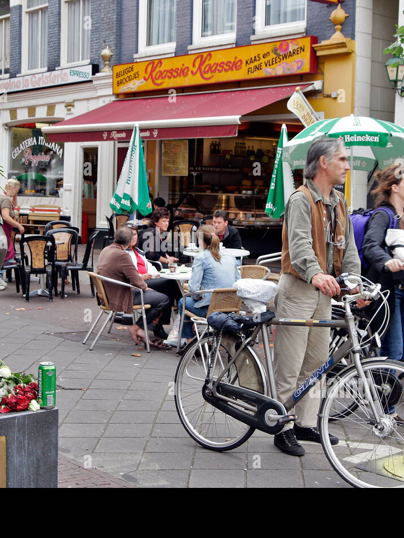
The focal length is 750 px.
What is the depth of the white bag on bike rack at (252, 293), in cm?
457.8
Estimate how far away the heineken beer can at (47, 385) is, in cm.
361.9
